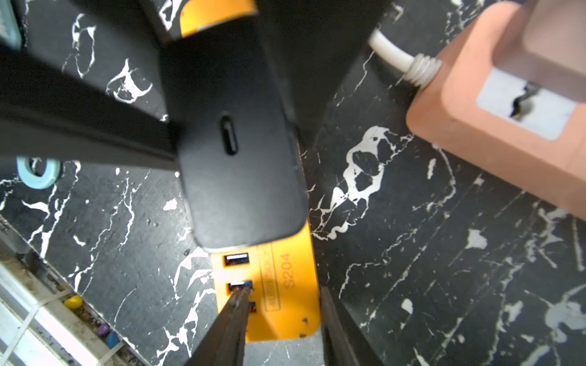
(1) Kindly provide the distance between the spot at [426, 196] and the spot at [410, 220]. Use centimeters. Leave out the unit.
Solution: 1.6
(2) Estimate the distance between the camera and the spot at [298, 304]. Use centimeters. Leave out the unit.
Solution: 9.0
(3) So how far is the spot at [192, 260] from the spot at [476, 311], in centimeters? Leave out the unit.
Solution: 16.7
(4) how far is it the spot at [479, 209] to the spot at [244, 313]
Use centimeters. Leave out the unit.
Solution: 13.5
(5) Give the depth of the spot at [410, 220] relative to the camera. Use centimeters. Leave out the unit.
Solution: 11.8
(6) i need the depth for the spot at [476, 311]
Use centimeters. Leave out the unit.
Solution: 11.4
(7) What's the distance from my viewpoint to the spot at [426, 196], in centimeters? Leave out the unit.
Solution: 11.7
